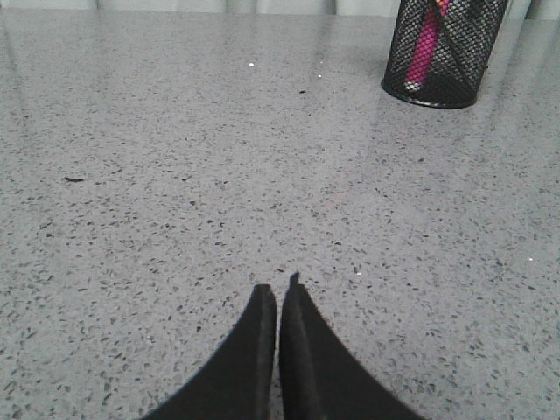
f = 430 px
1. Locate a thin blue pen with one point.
No thin blue pen in this image.
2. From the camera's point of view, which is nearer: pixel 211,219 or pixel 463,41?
Pixel 211,219.
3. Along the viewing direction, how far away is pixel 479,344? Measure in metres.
0.161 m.
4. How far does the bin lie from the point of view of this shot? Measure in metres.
0.323 m.
